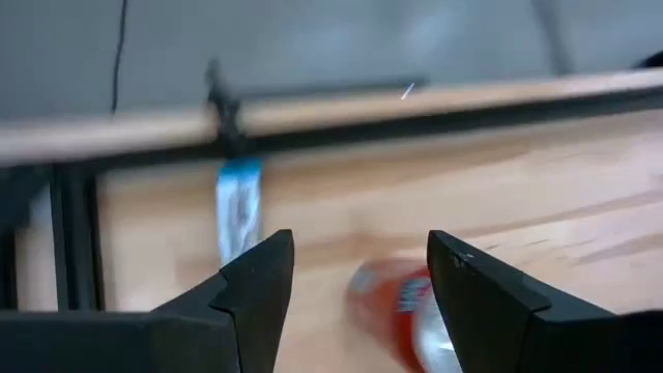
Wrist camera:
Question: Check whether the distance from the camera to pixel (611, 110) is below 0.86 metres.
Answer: Yes.

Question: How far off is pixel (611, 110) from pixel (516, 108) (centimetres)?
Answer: 11.9 centimetres.

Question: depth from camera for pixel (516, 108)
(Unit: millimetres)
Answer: 319 millimetres.

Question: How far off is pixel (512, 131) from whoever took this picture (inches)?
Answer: 12.8 inches.

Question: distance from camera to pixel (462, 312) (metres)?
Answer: 0.084 metres.

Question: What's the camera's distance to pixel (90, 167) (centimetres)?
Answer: 24.6 centimetres.

